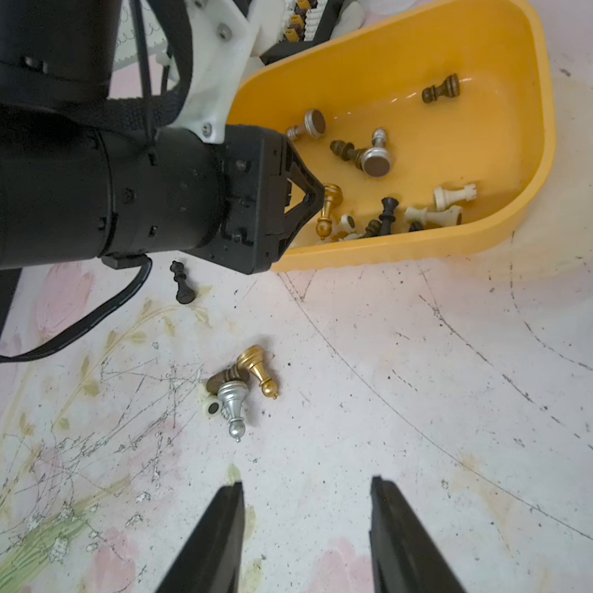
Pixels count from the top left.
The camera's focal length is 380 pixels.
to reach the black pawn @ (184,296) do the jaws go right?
No.
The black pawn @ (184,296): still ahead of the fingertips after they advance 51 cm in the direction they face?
No.
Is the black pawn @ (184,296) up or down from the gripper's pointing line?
Down.
